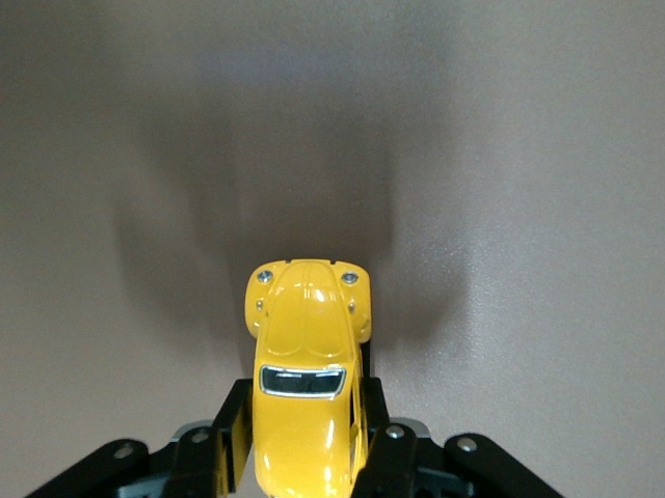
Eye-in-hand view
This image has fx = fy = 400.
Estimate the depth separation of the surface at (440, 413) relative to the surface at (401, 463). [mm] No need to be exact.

~65 millimeters.

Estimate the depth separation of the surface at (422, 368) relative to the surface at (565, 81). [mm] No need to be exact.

~23 millimeters.

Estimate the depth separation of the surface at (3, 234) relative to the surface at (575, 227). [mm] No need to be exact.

~22 millimeters.

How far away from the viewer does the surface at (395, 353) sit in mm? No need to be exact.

~161 millimeters.

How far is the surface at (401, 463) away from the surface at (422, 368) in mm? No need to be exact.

~66 millimeters.

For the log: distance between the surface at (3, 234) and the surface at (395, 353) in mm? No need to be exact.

~170 millimeters.

